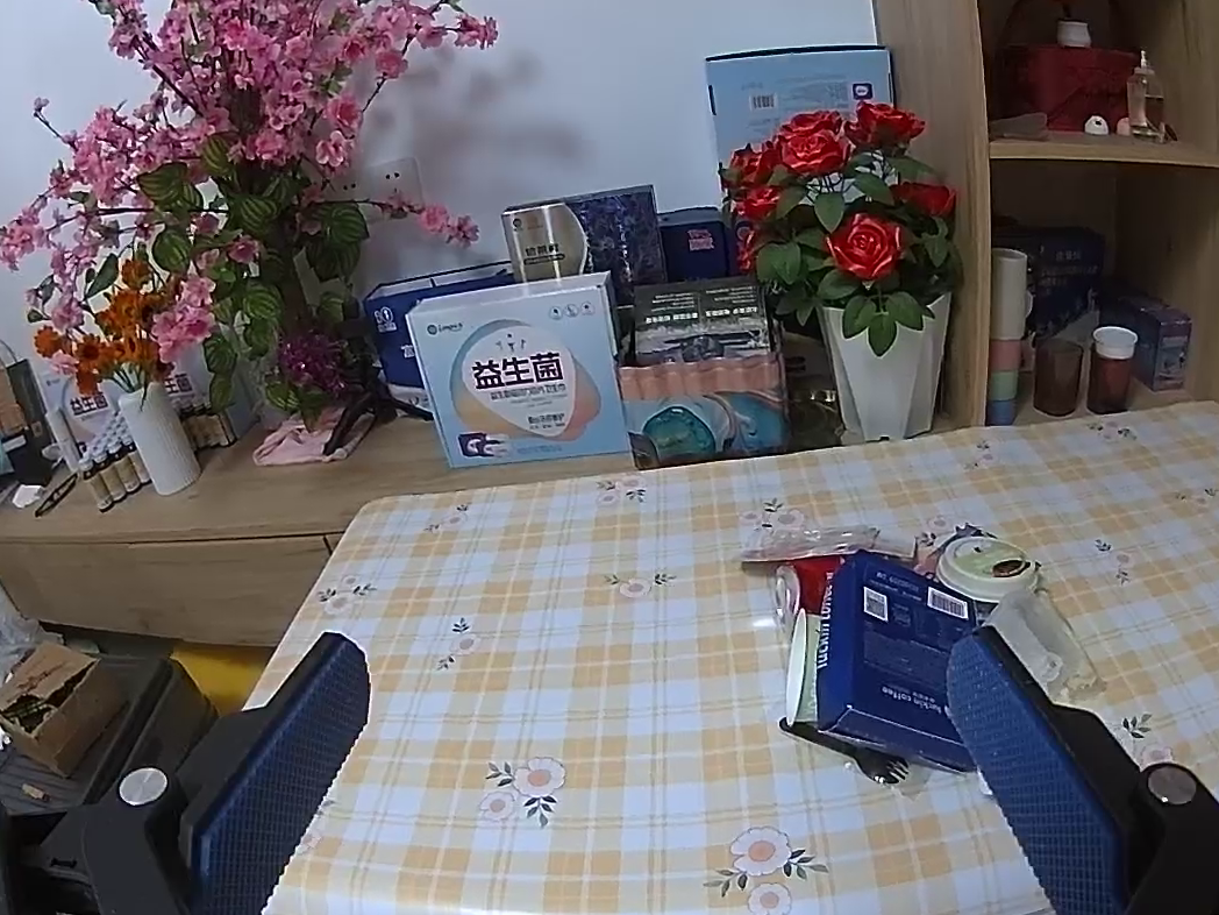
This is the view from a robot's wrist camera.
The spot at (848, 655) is 88 millimetres above the work surface.
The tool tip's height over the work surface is 343 millimetres.
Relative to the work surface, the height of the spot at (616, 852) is 0 millimetres.
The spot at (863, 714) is 82 millimetres above the work surface.
